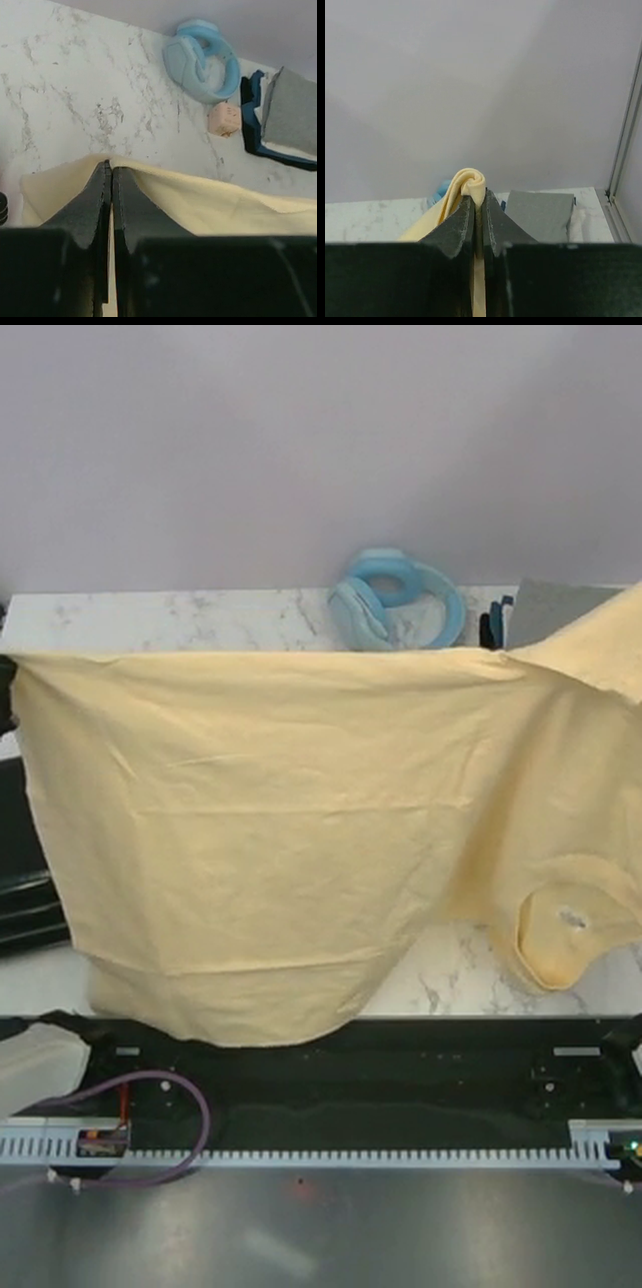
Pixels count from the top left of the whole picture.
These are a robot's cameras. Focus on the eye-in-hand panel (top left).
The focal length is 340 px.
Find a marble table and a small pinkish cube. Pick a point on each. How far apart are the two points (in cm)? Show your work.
Marble table: at (51, 73), depth: about 71.9 cm
Small pinkish cube: at (225, 119), depth: about 74.9 cm
Offset in the image plane: about 39.0 cm
Depth offset = 74.9 - 71.9 = 3.0 cm
Distance = sqrt(offset in the image plane^2 + depth offset^2) = sqrt(39.0^2 + 3.0^2) = 39.1 cm
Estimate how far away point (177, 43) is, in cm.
76.2
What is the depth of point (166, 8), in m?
0.794
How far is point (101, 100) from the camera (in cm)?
73.3
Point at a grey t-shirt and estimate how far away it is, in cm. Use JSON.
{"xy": [306, 112], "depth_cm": 77.9}
